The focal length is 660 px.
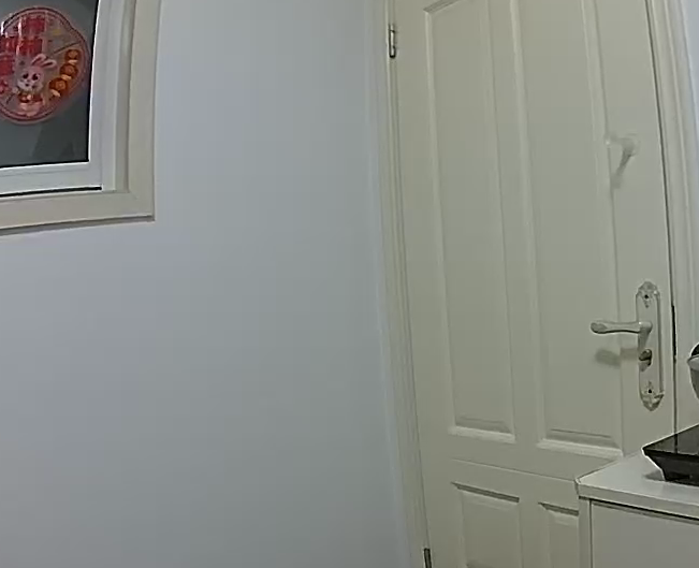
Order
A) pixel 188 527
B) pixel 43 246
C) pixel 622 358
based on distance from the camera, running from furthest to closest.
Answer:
pixel 188 527 > pixel 43 246 > pixel 622 358

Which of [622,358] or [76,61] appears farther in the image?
[76,61]

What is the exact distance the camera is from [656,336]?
120.9cm

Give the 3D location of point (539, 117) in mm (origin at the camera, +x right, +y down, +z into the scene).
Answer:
(417, -393, 1458)

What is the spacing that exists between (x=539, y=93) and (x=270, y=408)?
3.401ft

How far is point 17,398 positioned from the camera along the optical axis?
1.40 m

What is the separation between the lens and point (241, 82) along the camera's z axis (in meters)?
1.76

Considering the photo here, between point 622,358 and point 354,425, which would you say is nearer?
point 622,358

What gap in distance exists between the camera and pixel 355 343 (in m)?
1.90

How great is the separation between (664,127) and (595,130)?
173 mm

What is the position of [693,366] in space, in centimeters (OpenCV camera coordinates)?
(46.5, 10.3, 81.6)

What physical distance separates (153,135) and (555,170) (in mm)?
986

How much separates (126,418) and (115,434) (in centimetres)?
4.7

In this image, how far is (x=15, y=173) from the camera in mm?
1512

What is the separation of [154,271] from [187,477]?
514mm

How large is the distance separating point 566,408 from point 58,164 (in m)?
1.38

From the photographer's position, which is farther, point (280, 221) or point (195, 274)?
point (280, 221)

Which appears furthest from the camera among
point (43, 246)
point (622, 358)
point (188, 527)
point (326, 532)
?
point (326, 532)

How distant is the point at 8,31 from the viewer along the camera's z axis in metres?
1.50

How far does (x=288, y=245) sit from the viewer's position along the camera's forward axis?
1808mm

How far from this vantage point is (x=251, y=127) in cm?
177.0

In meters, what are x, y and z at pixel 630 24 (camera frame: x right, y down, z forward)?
(0.549, -0.570, 1.237)

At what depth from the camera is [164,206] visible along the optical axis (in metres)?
1.63
